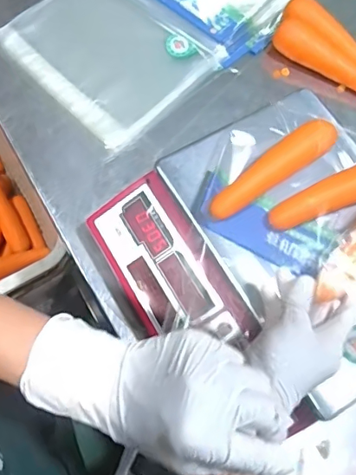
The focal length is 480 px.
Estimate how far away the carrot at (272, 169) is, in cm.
51.5
